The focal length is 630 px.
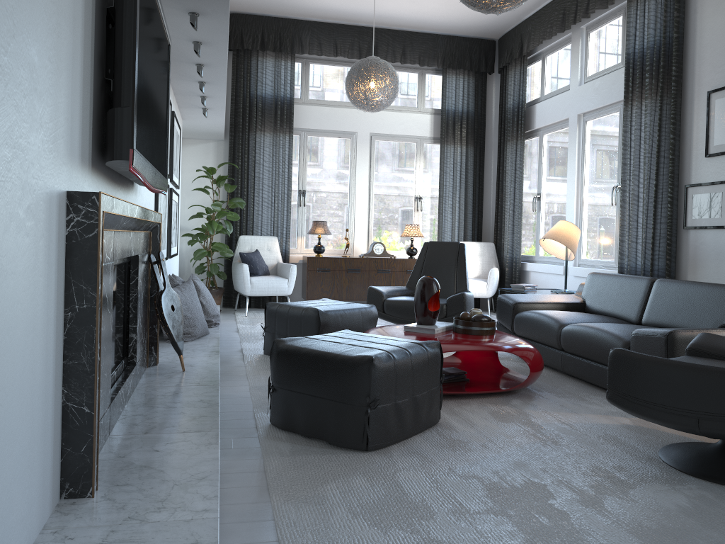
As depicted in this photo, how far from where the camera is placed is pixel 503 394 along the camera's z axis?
11.0 ft

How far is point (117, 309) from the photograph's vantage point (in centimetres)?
245

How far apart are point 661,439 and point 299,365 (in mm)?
1555

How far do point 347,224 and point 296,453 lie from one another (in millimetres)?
5178

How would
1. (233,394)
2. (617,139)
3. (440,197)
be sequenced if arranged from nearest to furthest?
(233,394)
(617,139)
(440,197)

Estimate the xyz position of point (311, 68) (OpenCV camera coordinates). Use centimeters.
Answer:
(-60, -208, 733)

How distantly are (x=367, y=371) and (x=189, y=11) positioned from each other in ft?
6.30

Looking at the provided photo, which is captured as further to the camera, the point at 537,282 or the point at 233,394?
the point at 537,282

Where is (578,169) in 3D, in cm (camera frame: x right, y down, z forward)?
(210, -75, 610)

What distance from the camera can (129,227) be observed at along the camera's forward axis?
2.30 meters

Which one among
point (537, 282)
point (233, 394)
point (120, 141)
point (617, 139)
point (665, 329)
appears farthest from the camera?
point (537, 282)

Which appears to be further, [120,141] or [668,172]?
[668,172]

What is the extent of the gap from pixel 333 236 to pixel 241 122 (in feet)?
5.49

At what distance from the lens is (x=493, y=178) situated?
25.7ft

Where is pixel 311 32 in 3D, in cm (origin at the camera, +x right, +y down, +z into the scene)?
(-58, -243, 714)

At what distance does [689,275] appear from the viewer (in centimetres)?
459

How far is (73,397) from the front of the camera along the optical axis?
1.56 meters

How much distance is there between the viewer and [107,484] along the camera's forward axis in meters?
1.66

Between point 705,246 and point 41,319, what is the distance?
439 cm

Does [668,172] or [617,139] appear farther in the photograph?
[617,139]

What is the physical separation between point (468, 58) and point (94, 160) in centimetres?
636

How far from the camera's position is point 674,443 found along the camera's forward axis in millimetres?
2607

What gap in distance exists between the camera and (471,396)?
10.9 ft
